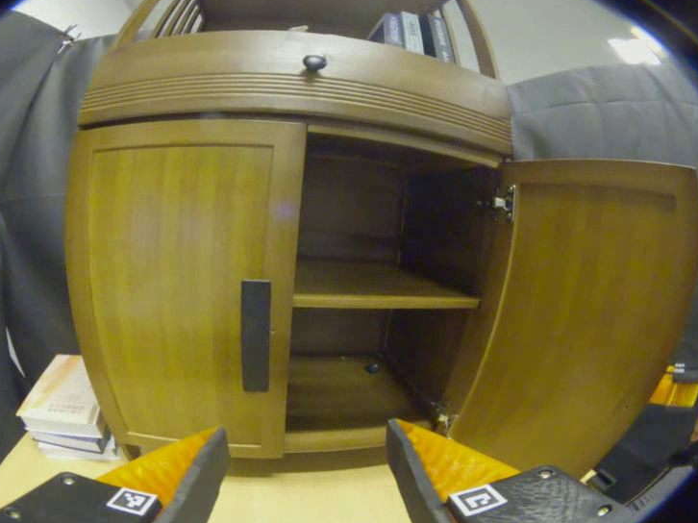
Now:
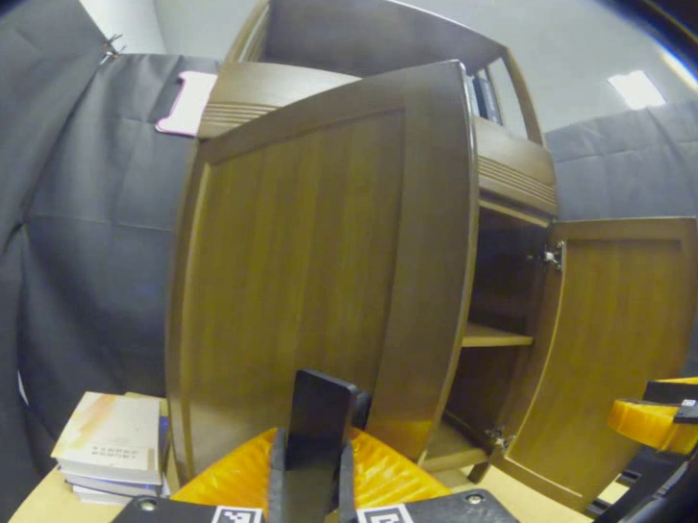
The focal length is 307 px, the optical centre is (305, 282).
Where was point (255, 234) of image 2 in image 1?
[73, 243]
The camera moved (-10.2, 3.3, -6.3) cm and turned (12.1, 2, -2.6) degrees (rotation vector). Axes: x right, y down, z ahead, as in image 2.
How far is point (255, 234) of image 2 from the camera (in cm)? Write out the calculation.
Match in image 1: (73, 243)
Lens distortion: too large to triangulate
Depth by eye ≈ 19.8 cm
